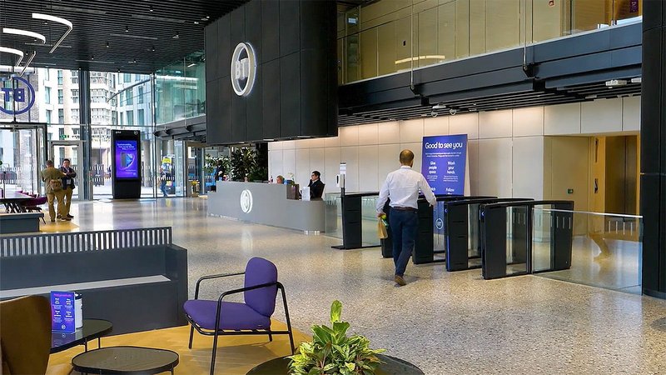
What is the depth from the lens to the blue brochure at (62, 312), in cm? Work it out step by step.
Edge pixels: (61, 291), (62, 332)
Physical size parallel to the image plane: about 28.0 cm
Apparent size = sqrt((62 - 61)^2 + (332 - 291)^2) = 41 px
Focal length: about 620 px
Depth = focal length * physical size / apparent size = 620 * 28.0 / 41 = 423.4 cm
